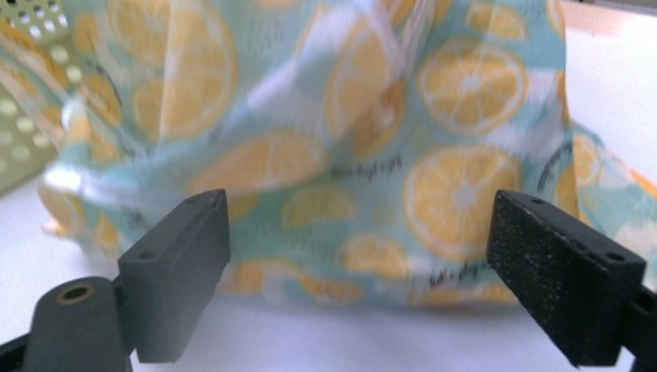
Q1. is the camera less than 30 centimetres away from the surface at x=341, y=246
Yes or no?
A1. Yes

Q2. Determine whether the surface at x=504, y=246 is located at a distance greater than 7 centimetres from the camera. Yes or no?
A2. Yes

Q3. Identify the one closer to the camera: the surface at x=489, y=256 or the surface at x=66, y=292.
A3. The surface at x=66, y=292

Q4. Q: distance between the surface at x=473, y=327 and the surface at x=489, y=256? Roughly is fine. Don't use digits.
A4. Eight centimetres

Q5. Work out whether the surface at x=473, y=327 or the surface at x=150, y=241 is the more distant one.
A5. The surface at x=473, y=327

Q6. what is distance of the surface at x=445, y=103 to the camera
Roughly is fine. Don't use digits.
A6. Twelve centimetres

